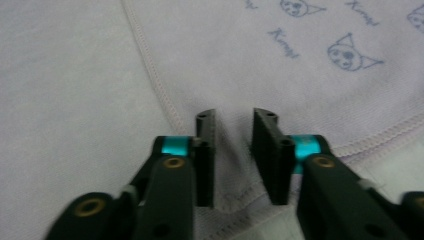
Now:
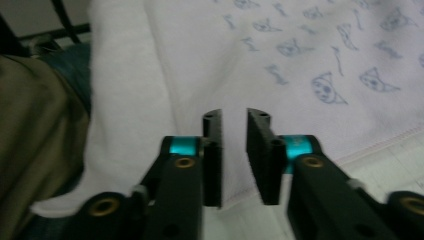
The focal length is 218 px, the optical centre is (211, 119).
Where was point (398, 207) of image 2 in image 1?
on the gripper
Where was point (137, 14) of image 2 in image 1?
out of view
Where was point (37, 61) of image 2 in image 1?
out of view
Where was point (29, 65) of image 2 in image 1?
out of view
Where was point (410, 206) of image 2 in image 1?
on the gripper
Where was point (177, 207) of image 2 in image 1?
on the gripper
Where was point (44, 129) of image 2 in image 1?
out of view
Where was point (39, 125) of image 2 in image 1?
out of view
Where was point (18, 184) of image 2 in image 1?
out of view
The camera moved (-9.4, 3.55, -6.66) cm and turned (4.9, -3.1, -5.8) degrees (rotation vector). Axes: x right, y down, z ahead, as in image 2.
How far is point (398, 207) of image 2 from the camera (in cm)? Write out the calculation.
In image 1: it moves with the camera, so can't triangulate
Depth by eye: about 5.2 cm
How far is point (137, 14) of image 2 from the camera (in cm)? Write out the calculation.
In image 1: out of view, so can't triangulate
Depth by eye: about 26.7 cm
